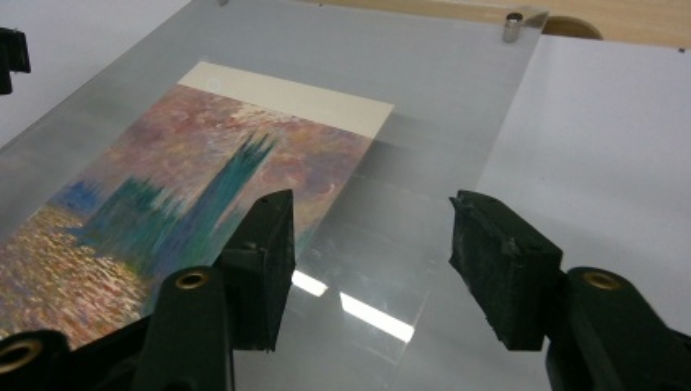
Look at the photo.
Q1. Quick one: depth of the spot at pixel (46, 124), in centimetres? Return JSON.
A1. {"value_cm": 27.3}

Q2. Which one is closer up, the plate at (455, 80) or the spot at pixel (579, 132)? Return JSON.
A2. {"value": "spot at pixel (579, 132)"}

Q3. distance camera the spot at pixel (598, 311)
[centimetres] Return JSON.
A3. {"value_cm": 5.8}

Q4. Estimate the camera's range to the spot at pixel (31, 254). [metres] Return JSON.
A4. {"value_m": 0.150}

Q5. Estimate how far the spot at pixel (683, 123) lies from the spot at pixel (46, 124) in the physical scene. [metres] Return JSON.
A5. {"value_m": 0.397}

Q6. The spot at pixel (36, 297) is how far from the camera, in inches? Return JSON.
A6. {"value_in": 5.4}

